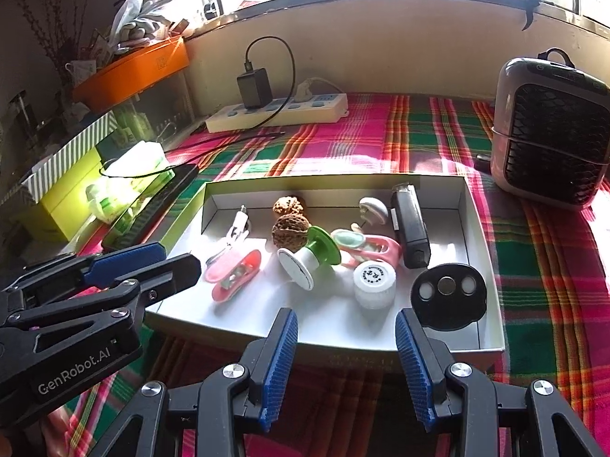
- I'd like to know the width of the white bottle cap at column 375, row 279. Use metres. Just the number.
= 0.025
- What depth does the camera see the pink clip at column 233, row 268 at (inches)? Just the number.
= 7.4
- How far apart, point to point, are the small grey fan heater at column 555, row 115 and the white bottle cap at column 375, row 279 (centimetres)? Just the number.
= 19.6
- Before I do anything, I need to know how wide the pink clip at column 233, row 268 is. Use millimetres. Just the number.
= 27
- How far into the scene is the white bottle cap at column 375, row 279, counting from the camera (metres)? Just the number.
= 0.175
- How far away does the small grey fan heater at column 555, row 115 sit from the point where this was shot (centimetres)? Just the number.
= 16.5
